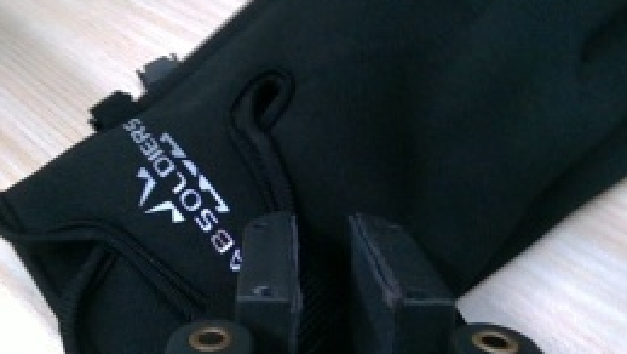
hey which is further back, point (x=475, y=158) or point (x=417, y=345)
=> point (x=475, y=158)
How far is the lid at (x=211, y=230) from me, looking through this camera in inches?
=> can't see any lid
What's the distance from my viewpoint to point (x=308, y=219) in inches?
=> 3.8
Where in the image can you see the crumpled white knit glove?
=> not in this picture
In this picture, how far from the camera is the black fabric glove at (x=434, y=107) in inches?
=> 4.3
